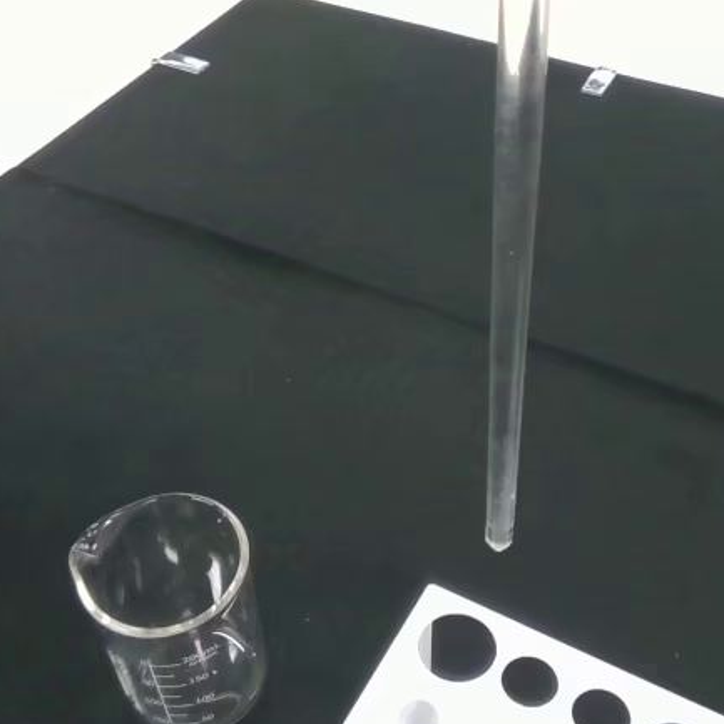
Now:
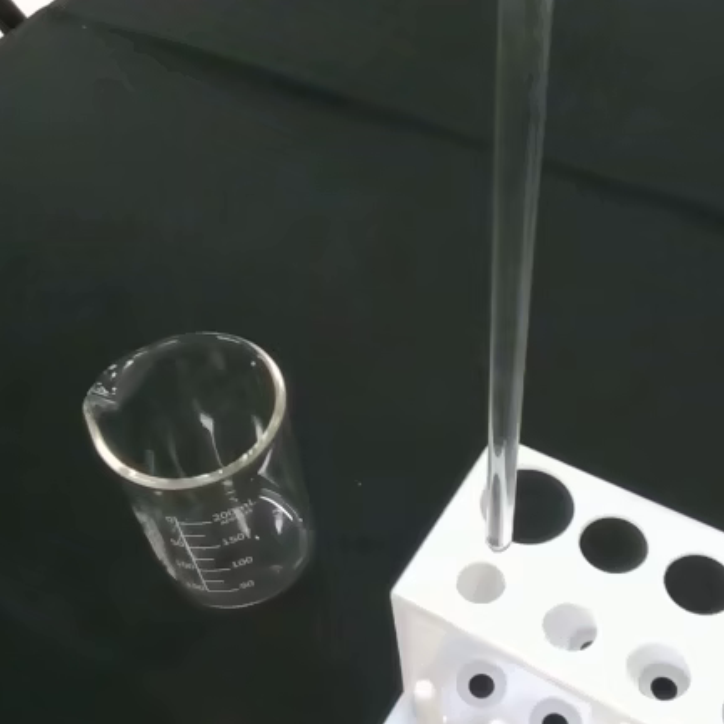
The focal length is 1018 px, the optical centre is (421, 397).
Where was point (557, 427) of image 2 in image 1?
[479, 568]
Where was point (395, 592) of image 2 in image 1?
out of view
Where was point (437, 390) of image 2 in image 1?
[377, 531]
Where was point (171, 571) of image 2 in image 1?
[138, 706]
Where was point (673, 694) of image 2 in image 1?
out of view
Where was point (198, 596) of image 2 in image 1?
out of view
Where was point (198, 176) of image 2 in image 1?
[159, 330]
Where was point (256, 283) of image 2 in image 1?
[213, 431]
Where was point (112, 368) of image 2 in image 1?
[94, 527]
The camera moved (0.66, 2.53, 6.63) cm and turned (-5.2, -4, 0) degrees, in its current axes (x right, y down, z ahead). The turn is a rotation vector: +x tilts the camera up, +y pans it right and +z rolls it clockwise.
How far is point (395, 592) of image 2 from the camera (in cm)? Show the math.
Match in image 1: out of view, so can't triangulate
Depth ≈ 32.2 cm
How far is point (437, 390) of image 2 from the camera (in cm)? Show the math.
Match in image 1: (377, 531)
Lens distortion: small
Without the rotation = (377, 531) rotated by (5.2, 4, 0) degrees = (448, 438)
Disparity in y = 438 - 390 = 48 px
Pixels from centre = 438 - 397 = 41 px
Depth = (focal length · move down - pixels from centre · move ahead) / disparity = (1018 · 2.53 - 41 · 6.63) / 48 = (2575.54 - 271.83) / 48 = 2303.71 / 48 = 48.0 cm
